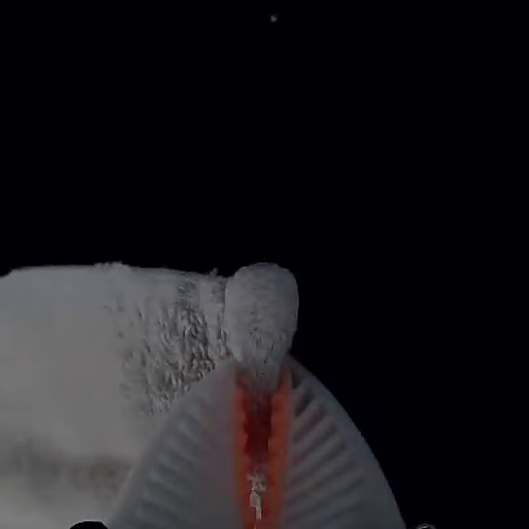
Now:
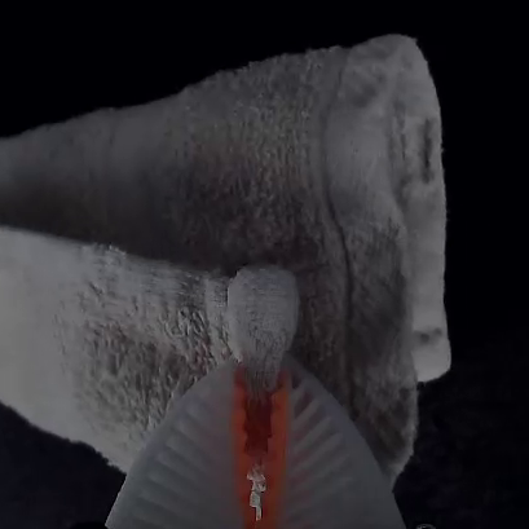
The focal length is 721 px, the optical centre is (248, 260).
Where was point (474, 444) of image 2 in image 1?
out of view
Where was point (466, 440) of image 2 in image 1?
out of view
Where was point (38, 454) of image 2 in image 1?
out of view
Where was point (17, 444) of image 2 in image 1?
out of view
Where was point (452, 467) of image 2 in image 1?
out of view
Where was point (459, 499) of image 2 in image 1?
out of view
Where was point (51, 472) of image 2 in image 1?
out of view
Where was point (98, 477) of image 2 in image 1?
out of view
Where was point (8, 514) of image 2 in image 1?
out of view
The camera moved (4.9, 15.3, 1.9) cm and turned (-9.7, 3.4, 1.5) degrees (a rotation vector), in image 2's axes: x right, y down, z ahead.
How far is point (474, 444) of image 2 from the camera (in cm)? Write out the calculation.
Match in image 1: out of view, so can't triangulate
Depth ≈ 18.6 cm
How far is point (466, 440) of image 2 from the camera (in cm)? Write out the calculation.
Match in image 1: out of view, so can't triangulate
Depth ≈ 18.7 cm
